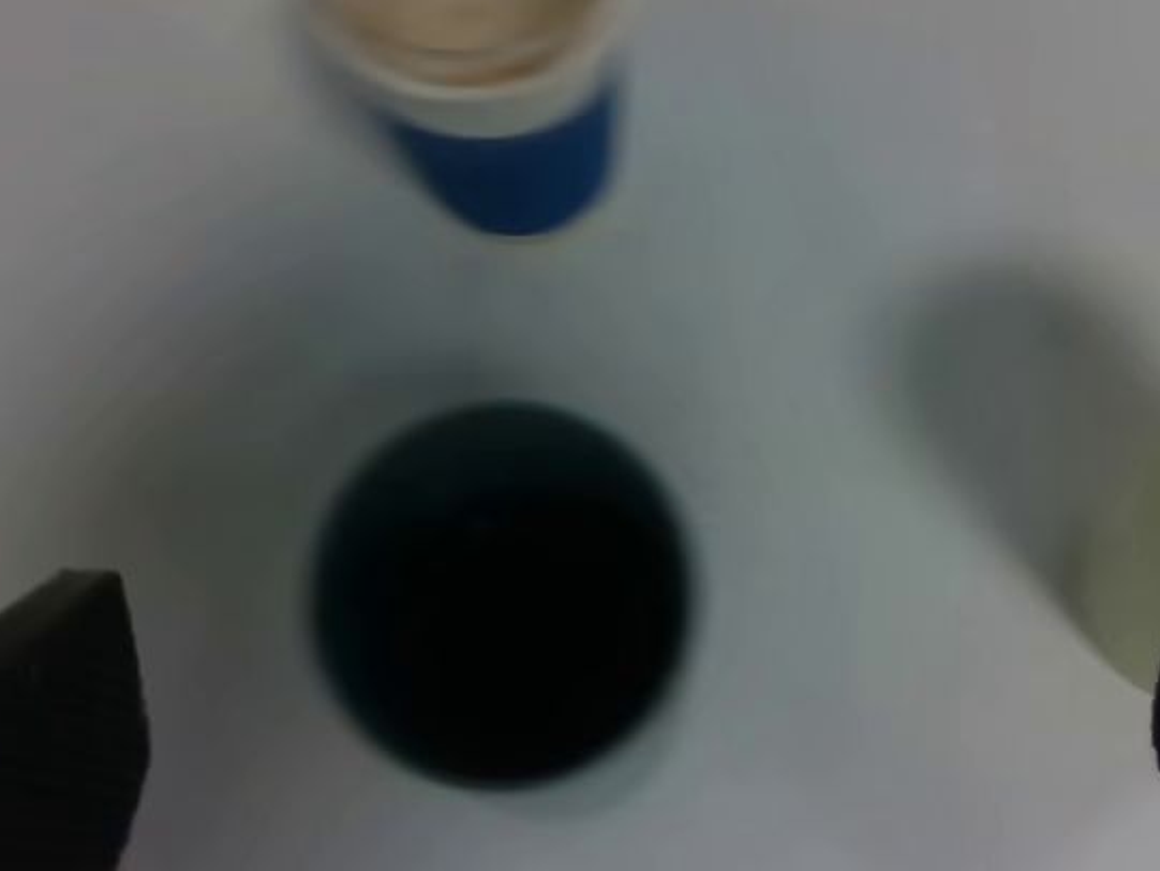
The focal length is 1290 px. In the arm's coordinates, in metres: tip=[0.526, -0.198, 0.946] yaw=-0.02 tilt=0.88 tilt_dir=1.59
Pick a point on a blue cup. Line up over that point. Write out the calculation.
Blue cup: pixel (479, 33)
Where the gripper would land: below the picture
Error right in the picture: about -0.038 m
Error up in the picture: about 0.170 m
Picture right, in the arm's axes = (cos(yaw), sin(yaw)) = (cos(-0.02), sin(-0.02)) = (1.000, -0.020)
Picture up, in the arm's axes = (-sin(yaw), cos(yaw)) = (0.020, 1.000)
Move = error right * picture right + error up * picture up = -0.038 * (1.000, -0.020) + 0.170 * (0.020, 1.000) = (-0.035, 0.171) m
Goal = tip + move = (0.526, -0.198) + (-0.035, 0.171) = (0.491, -0.027) m
Distance to move = sqrt((-0.035)^2 + 0.171^2) = 0.175 m
Already lined up (within 0.02 m)? 0.175 >= 0.02, so no
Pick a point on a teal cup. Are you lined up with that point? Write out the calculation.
Teal cup: pixel (502, 593)
Where the gripper would land: below the picture
Error right in the picture: about -0.039 m
Error up in the picture: about 0.070 m
Picture right, in the arm's axes = (cos(yaw), sin(yaw)) = (cos(-0.02), sin(-0.02)) = (1.000, -0.020)
Picture up, in the arm's axes = (-sin(yaw), cos(yaw)) = (0.020, 1.000)
Move = error right * picture right + error up * picture up = -0.039 * (1.000, -0.020) + 0.070 * (0.020, 1.000) = (-0.038, 0.071) m
Goal = tip + move = (0.526, -0.198) + (-0.038, 0.071) = (0.488, -0.127) m
Distance to move = sqrt((-0.038)^2 + 0.071^2) = 0.081 m
Lined up (within 0.02 m)? 0.081 >= 0.02, so no
